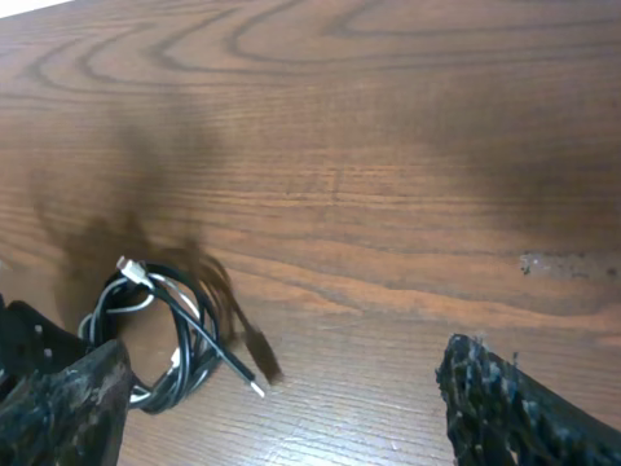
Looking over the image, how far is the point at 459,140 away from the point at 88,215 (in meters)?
0.35

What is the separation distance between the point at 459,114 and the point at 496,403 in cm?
27.5

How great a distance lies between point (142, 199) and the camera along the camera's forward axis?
1.279 feet

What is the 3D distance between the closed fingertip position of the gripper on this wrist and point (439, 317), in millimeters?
211

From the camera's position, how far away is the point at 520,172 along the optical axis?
0.29 m

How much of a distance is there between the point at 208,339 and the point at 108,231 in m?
0.17

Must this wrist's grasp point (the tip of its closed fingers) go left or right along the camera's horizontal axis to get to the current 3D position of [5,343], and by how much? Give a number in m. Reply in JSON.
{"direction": "left", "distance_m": 0.185}

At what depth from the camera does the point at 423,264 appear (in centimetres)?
29.6

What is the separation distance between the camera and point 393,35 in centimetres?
35.0

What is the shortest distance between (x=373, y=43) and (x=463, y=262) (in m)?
0.20

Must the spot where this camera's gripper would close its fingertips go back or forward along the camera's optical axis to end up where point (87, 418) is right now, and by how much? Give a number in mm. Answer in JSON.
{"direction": "back", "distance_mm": 22}

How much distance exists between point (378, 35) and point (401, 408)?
289 mm

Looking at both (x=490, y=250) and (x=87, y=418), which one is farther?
(x=490, y=250)

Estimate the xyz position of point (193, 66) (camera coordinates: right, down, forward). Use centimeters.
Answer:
(-11.8, -16.8, 41.3)

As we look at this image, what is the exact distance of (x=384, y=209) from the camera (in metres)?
0.31

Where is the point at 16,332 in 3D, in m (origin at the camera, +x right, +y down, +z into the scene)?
(-0.194, 0.065, 0.261)

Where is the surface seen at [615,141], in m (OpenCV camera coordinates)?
(0.193, -0.058, 0.279)

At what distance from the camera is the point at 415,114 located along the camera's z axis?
326mm

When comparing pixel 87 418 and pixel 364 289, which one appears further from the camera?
pixel 364 289

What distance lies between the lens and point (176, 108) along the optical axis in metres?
0.41

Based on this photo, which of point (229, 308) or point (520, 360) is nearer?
point (520, 360)

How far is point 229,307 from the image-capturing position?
0.33 meters

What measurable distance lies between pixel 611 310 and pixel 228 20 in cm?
39.8

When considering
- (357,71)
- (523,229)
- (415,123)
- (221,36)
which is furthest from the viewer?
(221,36)

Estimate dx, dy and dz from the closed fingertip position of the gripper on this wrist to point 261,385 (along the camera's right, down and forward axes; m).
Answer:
(-0.029, 0.078, 0.214)

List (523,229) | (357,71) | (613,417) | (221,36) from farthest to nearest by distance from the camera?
(221,36) > (357,71) > (523,229) > (613,417)

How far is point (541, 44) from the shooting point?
1.019ft
